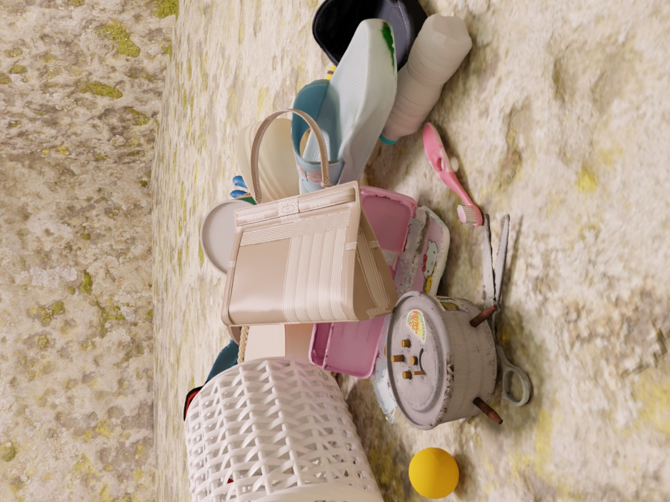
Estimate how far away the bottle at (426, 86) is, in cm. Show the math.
Endpoints: (456, 16), (389, 143)
Actual size ~ 12.9 cm
Size in pixels = sqrt((456 - 389)**2 + (143 - 16)**2) = 144 px
Focal length ~ 660 px
Distance from the camera = focal length * actual size / size in pixels = 660 * 12.9 / 144 = 59.1 cm
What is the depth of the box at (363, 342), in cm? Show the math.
Endpoints: (412, 198), (352, 377)
Actual size ~ 17.7 cm
Size in pixels = sqrt((412 - 352)**2 + (377 - 198)**2) = 189 px
Distance from the camera = focal length * actual size / size in pixels = 660 * 17.7 / 189 = 61.8 cm
